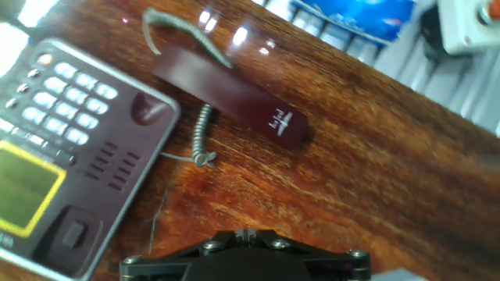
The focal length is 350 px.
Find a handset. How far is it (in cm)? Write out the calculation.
Location: (233, 98)
Edges: (223, 112), (243, 76)
Apparent size = sqrt((243 - 223)**2 + (112 - 76)**2) = 41 px
Actual size ~ 4.6 cm
Depth = focal length * actual size / apparent size = 350 * 4.6 / 41 = 39.3 cm
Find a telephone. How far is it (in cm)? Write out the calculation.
Location: (70, 148)
Edges: (4, 259), (107, 65)
Apparent size = sqrt((107 - 4)**2 + (259 - 65)**2) = 220 px
Actual size ~ 21.1 cm
Depth = focal length * actual size / apparent size = 350 * 21.1 / 220 = 33.6 cm
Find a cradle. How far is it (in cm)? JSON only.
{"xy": [117, 168], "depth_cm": 36.2}
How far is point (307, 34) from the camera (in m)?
0.441
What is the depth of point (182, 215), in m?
0.411
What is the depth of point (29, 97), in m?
0.356
